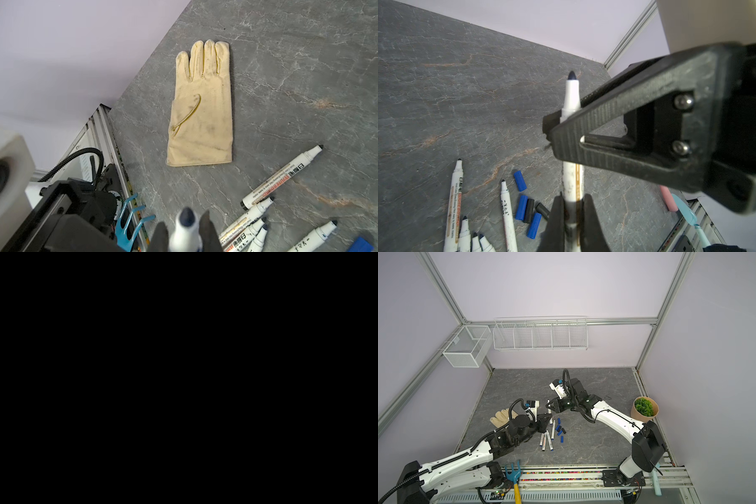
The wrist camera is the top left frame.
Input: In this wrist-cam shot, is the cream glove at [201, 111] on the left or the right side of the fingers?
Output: Right
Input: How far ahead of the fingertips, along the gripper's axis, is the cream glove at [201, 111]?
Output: Roughly 295mm
